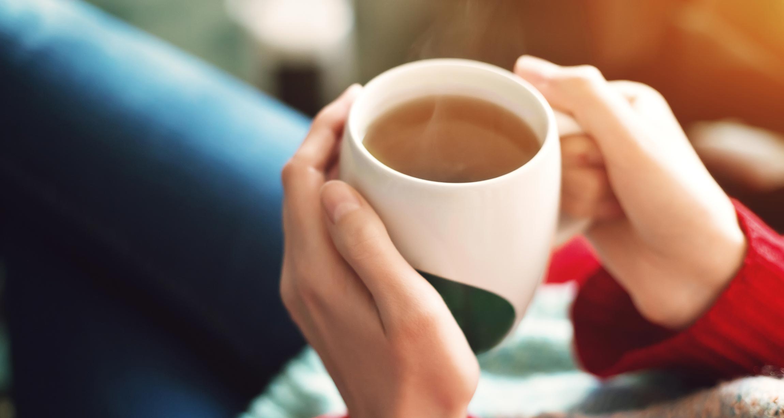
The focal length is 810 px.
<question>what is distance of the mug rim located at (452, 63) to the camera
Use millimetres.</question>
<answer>Its depth is about 341 mm.</answer>
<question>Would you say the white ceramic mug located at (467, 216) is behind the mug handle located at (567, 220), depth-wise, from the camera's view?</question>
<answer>no</answer>
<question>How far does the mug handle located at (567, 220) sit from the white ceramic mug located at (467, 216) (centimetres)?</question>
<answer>About 7.7 cm.</answer>
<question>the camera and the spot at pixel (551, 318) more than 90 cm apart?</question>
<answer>no</answer>
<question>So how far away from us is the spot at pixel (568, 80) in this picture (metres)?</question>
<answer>Close to 0.341 m.</answer>
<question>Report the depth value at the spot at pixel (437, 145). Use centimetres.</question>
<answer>It's roughly 35.2 cm from the lens.</answer>
